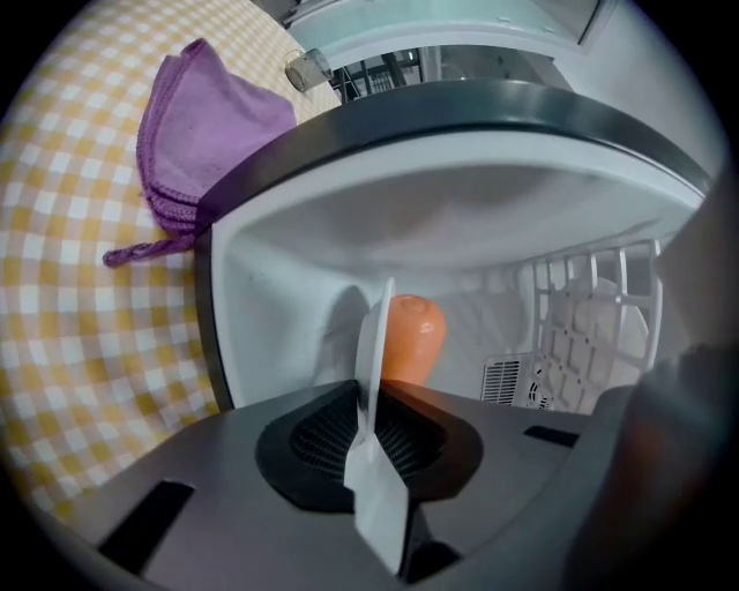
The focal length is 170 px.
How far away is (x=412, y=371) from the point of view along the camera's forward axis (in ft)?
0.33

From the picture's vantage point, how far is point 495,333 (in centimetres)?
19.1

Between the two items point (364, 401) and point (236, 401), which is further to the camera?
point (364, 401)

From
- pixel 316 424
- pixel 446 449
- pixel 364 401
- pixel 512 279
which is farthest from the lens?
pixel 512 279

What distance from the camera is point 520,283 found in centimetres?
17.8

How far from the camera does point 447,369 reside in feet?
0.69

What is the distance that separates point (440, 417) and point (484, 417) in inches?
0.68

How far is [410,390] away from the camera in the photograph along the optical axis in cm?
8.7

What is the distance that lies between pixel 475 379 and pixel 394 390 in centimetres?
18.2

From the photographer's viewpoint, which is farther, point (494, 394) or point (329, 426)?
point (494, 394)

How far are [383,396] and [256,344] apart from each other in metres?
0.07

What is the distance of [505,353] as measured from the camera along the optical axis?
0.19m

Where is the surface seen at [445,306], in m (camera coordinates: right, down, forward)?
(0.096, 0.015, 0.209)

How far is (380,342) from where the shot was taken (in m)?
0.10

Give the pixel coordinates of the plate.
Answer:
(374, 330)

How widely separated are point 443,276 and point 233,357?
210 mm

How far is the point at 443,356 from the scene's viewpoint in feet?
0.70

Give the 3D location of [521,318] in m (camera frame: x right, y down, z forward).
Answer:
(0.194, 0.030, 0.180)
